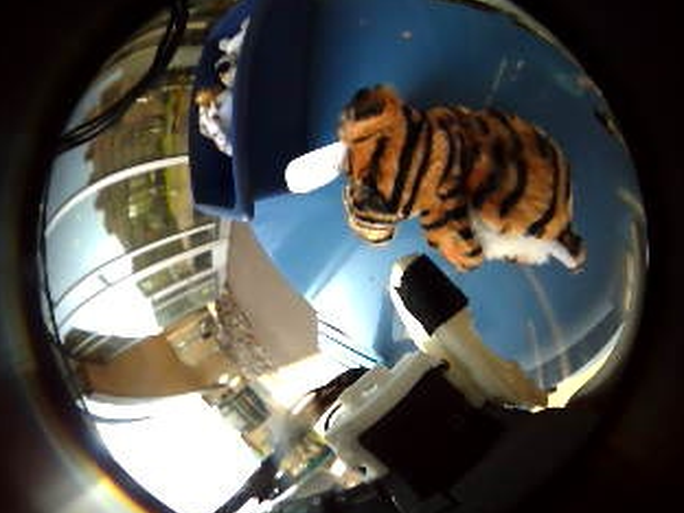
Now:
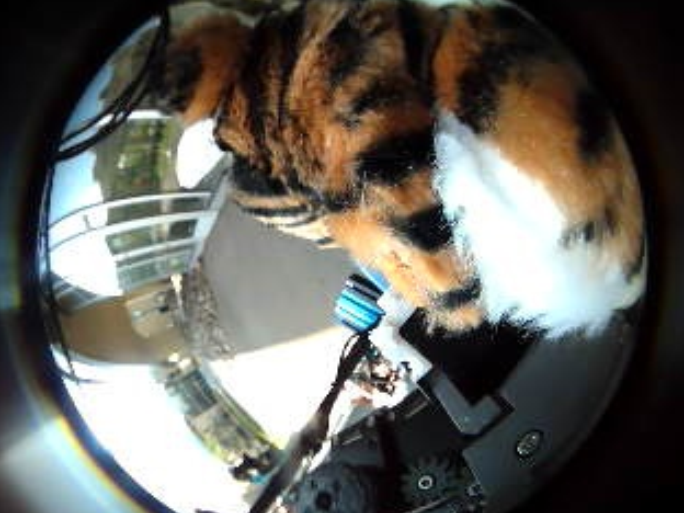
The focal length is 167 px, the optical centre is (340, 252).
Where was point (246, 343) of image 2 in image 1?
[284, 356]
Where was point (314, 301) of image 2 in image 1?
hidden
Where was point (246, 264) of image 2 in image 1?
[265, 283]
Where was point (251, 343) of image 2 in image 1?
[288, 356]
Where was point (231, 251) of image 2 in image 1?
[249, 273]
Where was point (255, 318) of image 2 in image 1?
[286, 333]
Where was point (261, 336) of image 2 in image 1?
[296, 349]
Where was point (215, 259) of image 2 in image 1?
[238, 283]
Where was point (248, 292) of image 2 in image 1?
[274, 309]
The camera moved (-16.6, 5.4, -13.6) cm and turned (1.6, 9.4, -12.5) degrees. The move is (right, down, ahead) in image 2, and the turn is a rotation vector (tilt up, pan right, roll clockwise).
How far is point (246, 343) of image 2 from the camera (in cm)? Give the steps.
Match in image 1: (284, 356)
Lens distortion: too large to triangulate
Depth ≈ 276.9 cm
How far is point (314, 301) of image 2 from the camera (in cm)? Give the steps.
Match in image 1: hidden, so can't triangulate
Depth ≈ 159.6 cm
